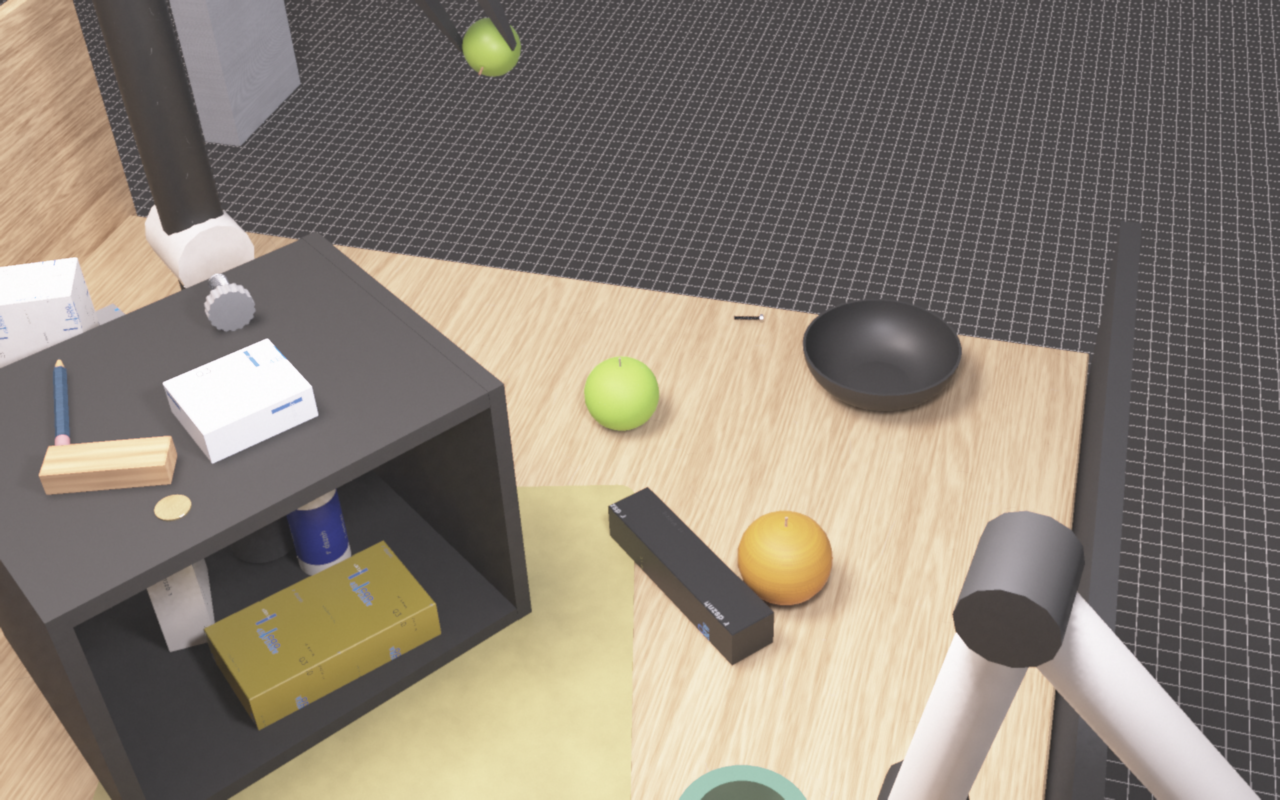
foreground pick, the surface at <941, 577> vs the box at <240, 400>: the box at <240, 400>
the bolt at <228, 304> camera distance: 1.19 m
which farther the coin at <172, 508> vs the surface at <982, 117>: the surface at <982, 117>
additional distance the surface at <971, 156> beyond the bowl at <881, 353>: 1.85 m
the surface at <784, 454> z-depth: 1.46 m
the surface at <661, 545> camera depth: 1.31 m
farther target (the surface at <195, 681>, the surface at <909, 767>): the surface at <195, 681>
